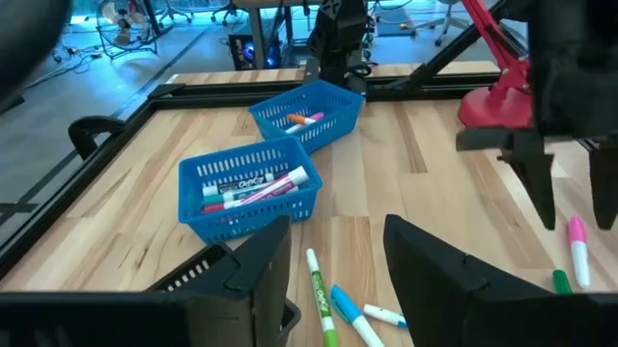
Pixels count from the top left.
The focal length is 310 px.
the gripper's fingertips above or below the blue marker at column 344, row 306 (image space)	above
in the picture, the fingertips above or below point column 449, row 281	above
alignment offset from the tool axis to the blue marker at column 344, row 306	0.02 m to the right and 0.15 m down
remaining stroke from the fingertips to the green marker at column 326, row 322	0.11 m
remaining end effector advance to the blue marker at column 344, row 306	0.13 m
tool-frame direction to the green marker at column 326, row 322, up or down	down
